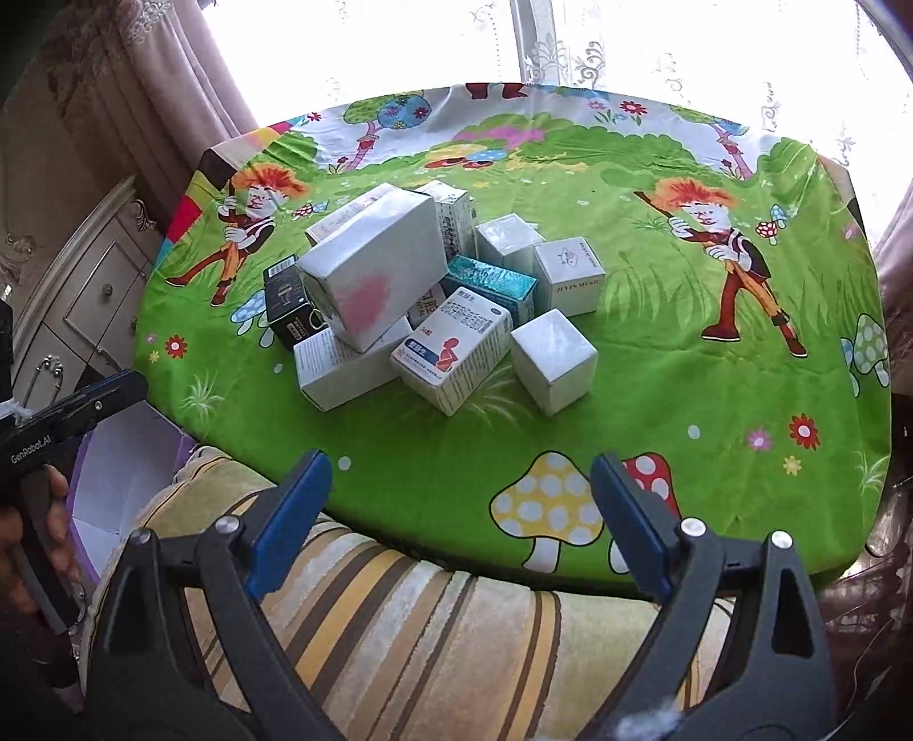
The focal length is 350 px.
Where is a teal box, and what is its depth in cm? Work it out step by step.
Location: (494, 283)
Edge pixels: (446, 274), (534, 306)
Size in the image = √((534 - 446)² + (306 - 274)²) = 94 px
Actual size ≈ 6.8 cm
Depth = focal length × actual size / size in the image = 350 × 6.8 / 94 = 25.3 cm
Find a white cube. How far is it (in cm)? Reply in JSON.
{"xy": [554, 359], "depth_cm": 18.2}
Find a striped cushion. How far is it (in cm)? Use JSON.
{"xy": [434, 639], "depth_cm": 11.0}
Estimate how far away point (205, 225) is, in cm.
38.0
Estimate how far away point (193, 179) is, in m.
0.358
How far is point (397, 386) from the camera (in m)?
0.242
